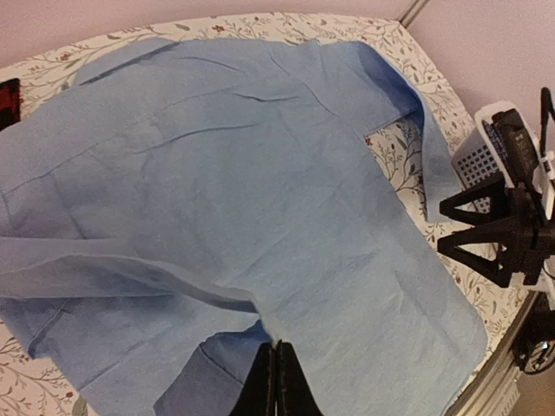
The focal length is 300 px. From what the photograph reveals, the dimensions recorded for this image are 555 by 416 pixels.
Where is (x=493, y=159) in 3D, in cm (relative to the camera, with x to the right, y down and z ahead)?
(33.0, -6.7, 35.9)

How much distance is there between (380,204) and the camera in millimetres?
372

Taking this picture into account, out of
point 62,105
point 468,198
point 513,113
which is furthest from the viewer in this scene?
point 62,105

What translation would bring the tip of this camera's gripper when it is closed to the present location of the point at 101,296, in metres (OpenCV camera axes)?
(-0.160, 0.034, 0.139)

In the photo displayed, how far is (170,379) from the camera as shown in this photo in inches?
9.10

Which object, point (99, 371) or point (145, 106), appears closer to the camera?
point (99, 371)

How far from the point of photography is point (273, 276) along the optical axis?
29.7 centimetres

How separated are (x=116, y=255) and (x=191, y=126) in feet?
0.551

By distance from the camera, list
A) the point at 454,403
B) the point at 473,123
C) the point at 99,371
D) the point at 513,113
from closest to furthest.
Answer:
the point at 513,113
the point at 99,371
the point at 454,403
the point at 473,123

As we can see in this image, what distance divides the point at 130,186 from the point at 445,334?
43.1 centimetres

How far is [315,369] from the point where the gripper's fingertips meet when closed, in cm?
21.9

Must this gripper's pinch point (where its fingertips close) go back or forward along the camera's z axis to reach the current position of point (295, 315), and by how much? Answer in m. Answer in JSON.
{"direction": "forward", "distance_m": 0.195}

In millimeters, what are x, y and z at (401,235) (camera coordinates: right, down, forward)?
(169, 42, 367)

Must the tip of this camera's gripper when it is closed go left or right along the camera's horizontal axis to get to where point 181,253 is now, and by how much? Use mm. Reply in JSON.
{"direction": "left", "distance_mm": 91}

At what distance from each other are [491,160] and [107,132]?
52.4cm

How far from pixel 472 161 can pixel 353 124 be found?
0.697 ft

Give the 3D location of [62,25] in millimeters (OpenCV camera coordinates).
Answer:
(-300, -253, 290)

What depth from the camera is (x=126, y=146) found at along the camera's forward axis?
29.5 cm

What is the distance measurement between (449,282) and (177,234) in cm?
36.9

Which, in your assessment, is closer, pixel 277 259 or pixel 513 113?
pixel 513 113

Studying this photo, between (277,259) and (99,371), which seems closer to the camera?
(99,371)

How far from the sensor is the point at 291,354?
0.082 metres

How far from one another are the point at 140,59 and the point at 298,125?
0.757 feet

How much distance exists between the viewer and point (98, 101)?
30.0cm

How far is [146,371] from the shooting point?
227 mm

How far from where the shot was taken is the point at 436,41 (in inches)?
23.56

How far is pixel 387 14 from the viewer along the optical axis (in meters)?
0.593
